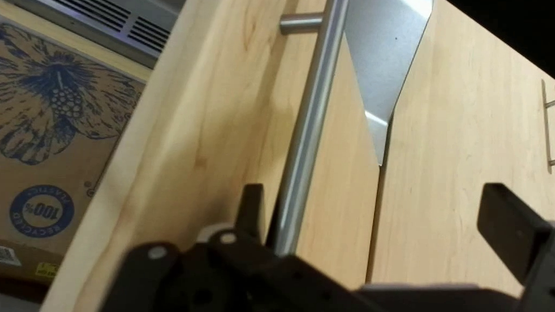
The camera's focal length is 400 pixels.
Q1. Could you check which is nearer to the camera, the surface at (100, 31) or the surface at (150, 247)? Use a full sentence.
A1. Weighing the surface at (100, 31) against the surface at (150, 247) for camera distance, the nearer is the surface at (150, 247).

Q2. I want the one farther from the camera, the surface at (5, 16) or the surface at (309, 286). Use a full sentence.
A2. Of the surface at (5, 16) and the surface at (309, 286), the more remote from the camera is the surface at (5, 16).

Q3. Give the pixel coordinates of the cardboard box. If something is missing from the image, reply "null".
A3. (34, 172)

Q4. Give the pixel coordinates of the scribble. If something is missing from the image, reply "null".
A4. null

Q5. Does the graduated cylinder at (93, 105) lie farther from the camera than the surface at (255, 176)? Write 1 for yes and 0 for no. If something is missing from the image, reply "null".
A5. null

